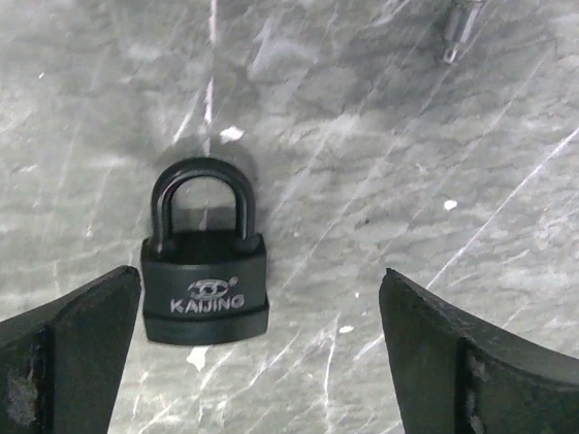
<question>What depth does the camera see pixel (422, 427) at (meters)? Tell me briefly.</question>
<answer>The depth is 0.105m.</answer>
<question>How far apart are pixel (449, 193) and pixel (376, 210) in real space, point to point (meters)? Tell me briefly.</question>
<answer>That's roughly 0.036m.</answer>
<question>Farther one, pixel (197, 376) or pixel (376, 210)? Tell me briefly.</question>
<answer>Pixel (197, 376) lies farther out.</answer>
<question>depth from camera for pixel (121, 32)
(Unit: meters) Tell me briefly.</question>
<answer>Approximately 0.146m.</answer>
<question>between pixel (262, 247) and pixel (495, 236) which is further from camera
Tell me briefly.</question>
<answer>Pixel (495, 236), it's more distant.</answer>
<question>depth of pixel (449, 193)
(Unit: meters) Tell me briefly.</question>
<answer>Approximately 0.213m.</answer>
